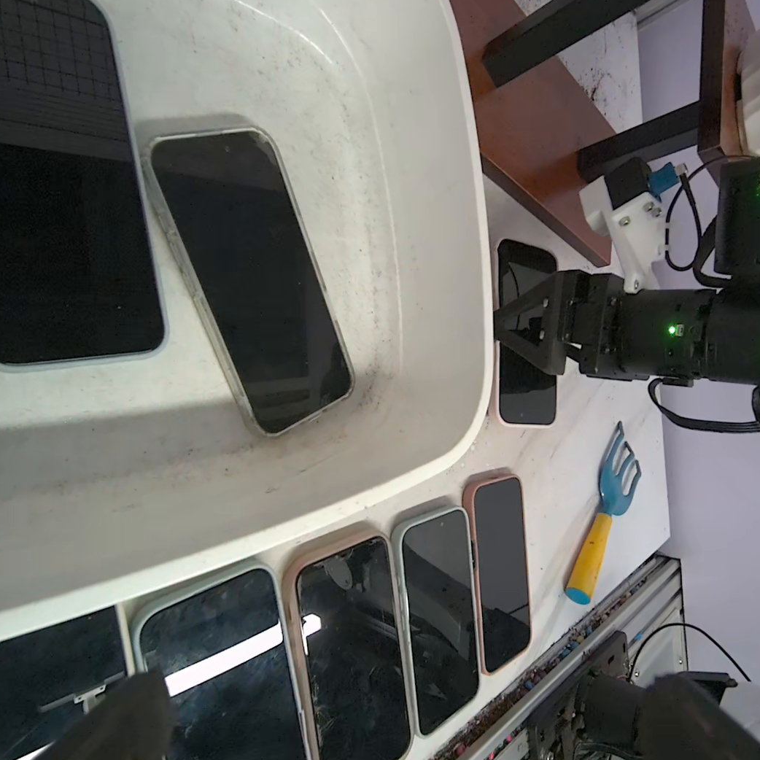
Projected onto the approach axis, the distance from the fingertips to the phone located at (494, 504) comes to 284 millimetres.
To reach the phone located at (494, 504), the hand has to go right.
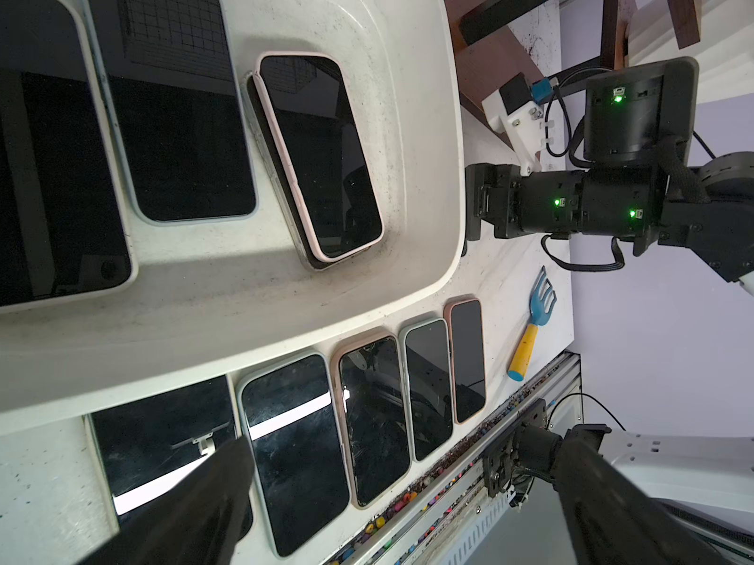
Projected onto the approach axis, the distance from the fingertips to the phone located at (298, 81) comes to 240 millimetres.
To reach the phone located at (298, 81), the hand has to go left.
